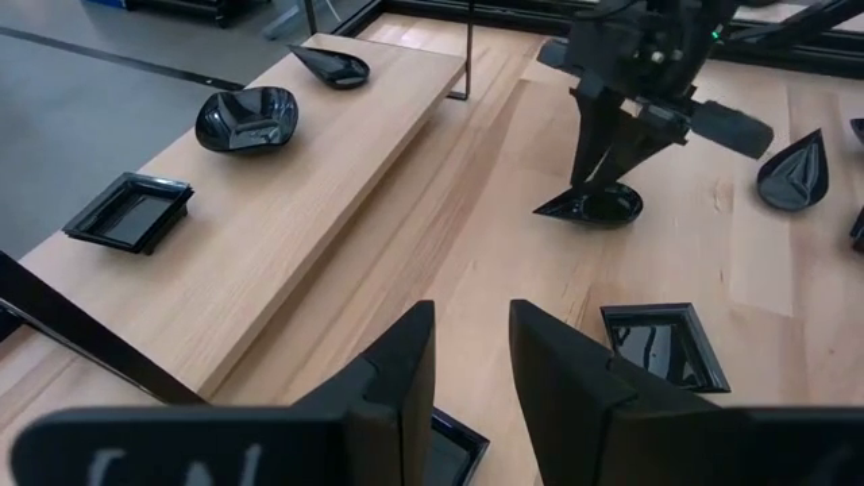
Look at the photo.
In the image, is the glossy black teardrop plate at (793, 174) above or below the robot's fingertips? above
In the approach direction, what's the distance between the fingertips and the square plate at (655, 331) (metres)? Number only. 0.160
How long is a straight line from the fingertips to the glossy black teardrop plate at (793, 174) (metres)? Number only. 0.401
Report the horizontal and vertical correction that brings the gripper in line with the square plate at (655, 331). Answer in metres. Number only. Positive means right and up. 0.138, -0.098
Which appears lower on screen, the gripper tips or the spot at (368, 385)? the spot at (368, 385)
